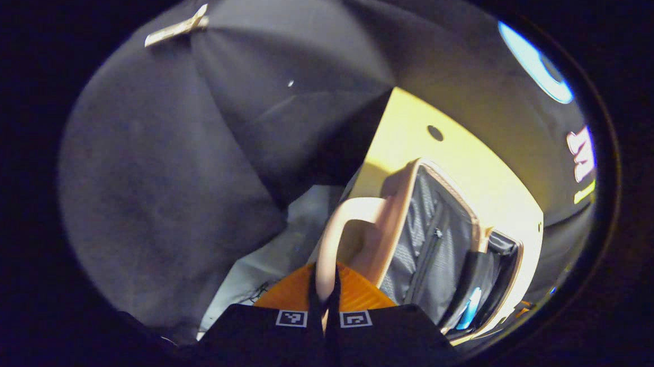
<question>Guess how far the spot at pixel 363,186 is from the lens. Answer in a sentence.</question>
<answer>In camera coordinates, the spot at pixel 363,186 has a depth of 28.4 cm.</answer>
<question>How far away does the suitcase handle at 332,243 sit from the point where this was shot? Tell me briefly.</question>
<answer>The depth of the suitcase handle at 332,243 is 12.7 cm.</answer>
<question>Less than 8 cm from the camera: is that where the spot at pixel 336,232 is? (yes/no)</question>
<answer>No.</answer>
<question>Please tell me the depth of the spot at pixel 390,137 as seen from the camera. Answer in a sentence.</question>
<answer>From the viewpoint of this photo, the spot at pixel 390,137 is 33.5 cm away.</answer>
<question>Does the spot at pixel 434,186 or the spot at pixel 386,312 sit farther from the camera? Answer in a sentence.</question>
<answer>Given the spot at pixel 434,186 and the spot at pixel 386,312, the farther one from the lens is the spot at pixel 434,186.</answer>
